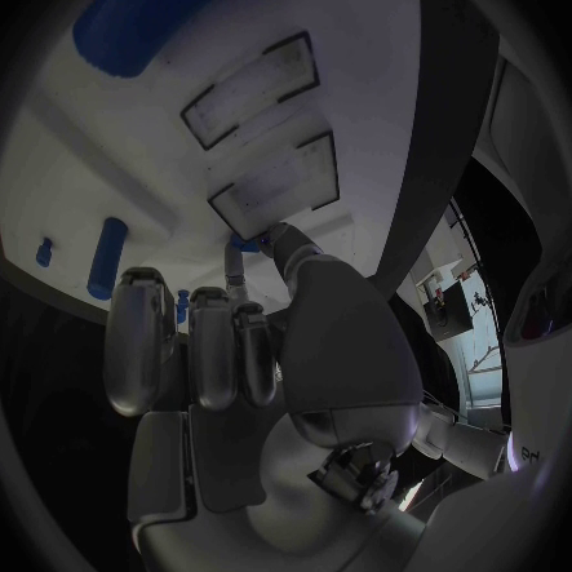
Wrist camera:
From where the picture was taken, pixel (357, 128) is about 8.2 cm away.
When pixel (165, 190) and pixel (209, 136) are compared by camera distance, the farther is pixel (165, 190).
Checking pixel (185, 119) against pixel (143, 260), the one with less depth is pixel (185, 119).
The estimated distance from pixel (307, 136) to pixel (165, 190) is 8.6 cm.
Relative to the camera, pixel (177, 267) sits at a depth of 14.9 cm.
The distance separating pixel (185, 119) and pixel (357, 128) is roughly 9.1 cm.
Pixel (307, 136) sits 6.6 cm from the camera.
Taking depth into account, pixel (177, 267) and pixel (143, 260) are 4.0 cm apart.
